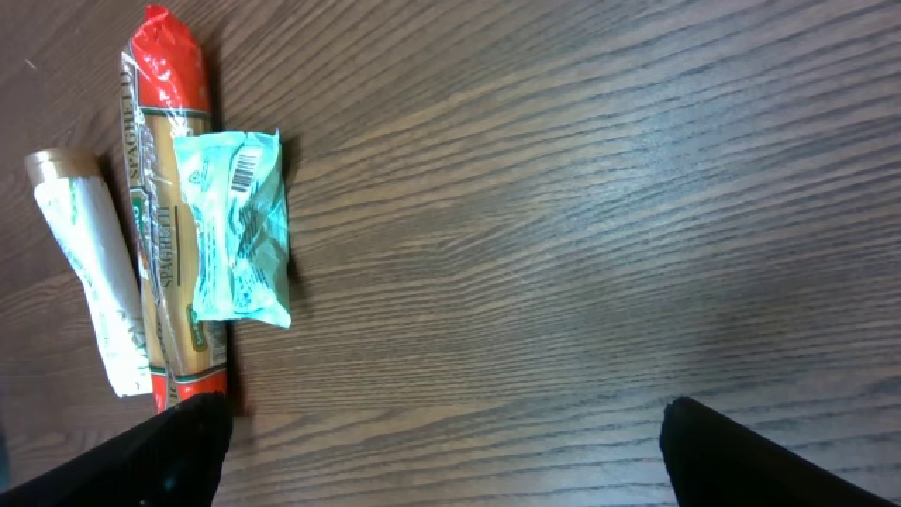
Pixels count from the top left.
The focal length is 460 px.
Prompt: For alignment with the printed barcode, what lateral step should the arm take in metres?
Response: 0.124 left

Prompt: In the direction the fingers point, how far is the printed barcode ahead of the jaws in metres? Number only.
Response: 0.207

